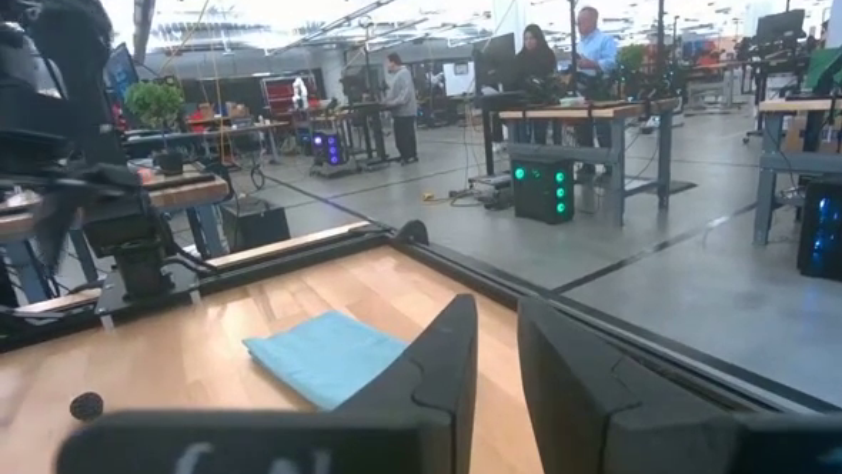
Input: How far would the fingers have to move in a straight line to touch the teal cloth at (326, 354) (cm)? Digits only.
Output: 39.2
